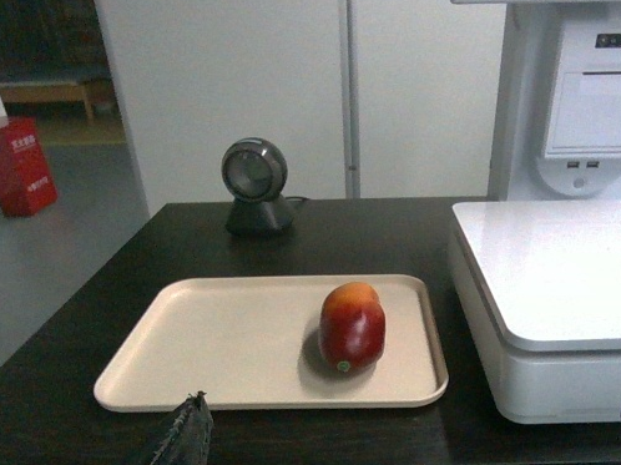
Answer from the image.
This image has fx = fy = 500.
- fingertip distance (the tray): 16.9 inches
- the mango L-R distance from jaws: left by 0.8 inches
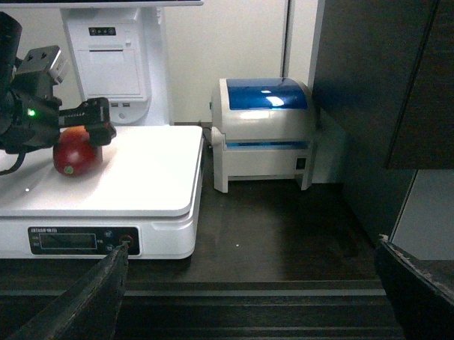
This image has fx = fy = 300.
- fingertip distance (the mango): 13.1 inches
